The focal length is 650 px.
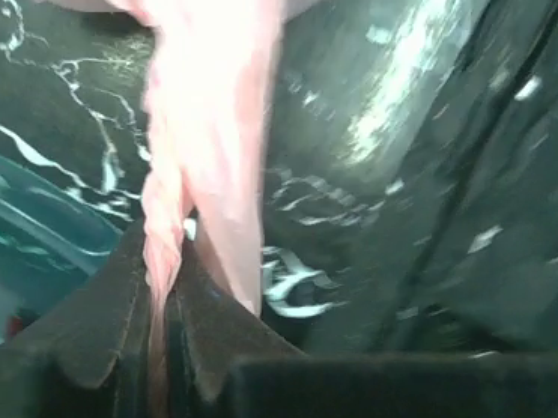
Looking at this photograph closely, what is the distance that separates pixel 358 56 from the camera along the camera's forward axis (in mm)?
330

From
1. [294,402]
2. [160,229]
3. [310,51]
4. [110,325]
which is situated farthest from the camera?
[310,51]

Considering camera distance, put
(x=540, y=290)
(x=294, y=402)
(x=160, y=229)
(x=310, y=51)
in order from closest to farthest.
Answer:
(x=294, y=402)
(x=160, y=229)
(x=310, y=51)
(x=540, y=290)

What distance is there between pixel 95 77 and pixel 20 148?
0.054 m

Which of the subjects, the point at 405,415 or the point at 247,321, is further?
the point at 247,321

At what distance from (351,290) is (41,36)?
0.206 metres

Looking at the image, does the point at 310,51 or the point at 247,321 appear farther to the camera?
the point at 310,51

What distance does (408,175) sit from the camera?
344mm

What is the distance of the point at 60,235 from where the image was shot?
328 mm

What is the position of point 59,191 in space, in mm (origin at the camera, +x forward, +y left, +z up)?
(324, 114, 9)

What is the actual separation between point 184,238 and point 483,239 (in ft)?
0.840

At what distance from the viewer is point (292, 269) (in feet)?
1.127

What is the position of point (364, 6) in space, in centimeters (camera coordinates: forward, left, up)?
(32.7, -4.1, 10.0)

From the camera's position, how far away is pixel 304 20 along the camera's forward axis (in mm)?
325

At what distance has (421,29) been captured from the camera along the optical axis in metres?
0.332

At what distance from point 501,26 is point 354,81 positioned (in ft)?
0.255

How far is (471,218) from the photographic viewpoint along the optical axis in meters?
0.351

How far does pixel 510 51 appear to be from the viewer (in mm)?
342

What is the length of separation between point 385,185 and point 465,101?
5.8 cm

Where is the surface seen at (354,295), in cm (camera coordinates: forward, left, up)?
(35.0, -3.7, -4.4)

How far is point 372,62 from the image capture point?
332 millimetres

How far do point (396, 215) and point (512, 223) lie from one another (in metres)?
0.058

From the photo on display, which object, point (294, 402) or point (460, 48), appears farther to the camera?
point (460, 48)
